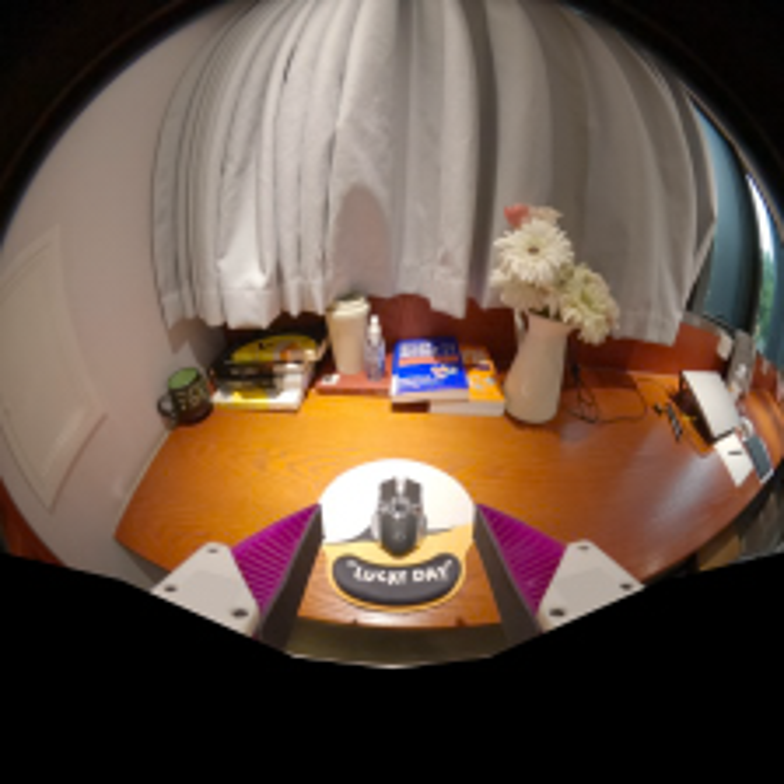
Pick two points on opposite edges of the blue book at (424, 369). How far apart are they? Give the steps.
True span ≈ 14.4 cm
Edge pixels: (393, 369), (463, 369)
Span in the image = 463 - 393 = 70 px
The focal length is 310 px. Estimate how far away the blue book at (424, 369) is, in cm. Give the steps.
Distance = focal length · true span / span in the image = 310 · 14.4 / 70 = 63.8 cm
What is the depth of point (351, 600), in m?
0.30
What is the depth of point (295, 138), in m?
0.34
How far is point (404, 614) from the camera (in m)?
0.30
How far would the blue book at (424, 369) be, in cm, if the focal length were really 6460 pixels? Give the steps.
Distance = focal length · true span / span in the image = 6460 · 14.4 / 70 = 1328.9 cm
